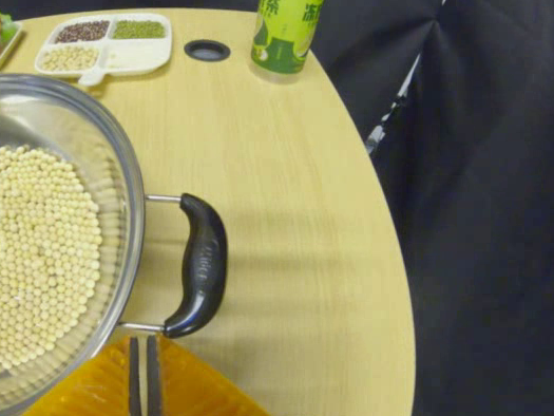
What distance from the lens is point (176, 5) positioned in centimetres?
55.0

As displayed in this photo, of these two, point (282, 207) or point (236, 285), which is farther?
point (282, 207)

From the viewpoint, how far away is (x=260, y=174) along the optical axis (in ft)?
0.923

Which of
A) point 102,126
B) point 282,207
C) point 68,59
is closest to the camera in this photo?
point 102,126

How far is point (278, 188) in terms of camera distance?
0.912ft

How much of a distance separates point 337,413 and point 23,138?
33.2cm

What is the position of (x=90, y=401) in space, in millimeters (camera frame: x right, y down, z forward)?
(-48, 67, 76)

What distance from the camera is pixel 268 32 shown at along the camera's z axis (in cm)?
30.5

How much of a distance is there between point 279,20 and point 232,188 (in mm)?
193

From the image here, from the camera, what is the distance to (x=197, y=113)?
12.04 inches

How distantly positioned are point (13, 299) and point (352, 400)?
246mm

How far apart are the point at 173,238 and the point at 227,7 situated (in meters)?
0.605

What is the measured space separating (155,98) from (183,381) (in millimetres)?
293

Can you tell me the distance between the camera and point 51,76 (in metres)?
0.279

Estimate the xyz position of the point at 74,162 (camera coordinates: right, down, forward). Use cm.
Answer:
(-14.5, -4.0, 21.5)

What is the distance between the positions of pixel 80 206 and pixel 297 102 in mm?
246

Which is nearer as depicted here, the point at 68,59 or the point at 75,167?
the point at 75,167

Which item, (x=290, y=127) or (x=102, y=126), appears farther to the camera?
(x=290, y=127)

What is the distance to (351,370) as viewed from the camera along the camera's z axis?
212 mm

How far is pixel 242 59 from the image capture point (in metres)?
0.377

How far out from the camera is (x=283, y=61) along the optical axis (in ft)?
1.095

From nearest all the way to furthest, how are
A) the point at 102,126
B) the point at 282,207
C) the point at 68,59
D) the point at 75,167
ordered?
the point at 102,126 → the point at 75,167 → the point at 282,207 → the point at 68,59

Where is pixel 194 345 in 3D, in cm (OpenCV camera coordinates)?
(-4.5, 9.7, 19.3)
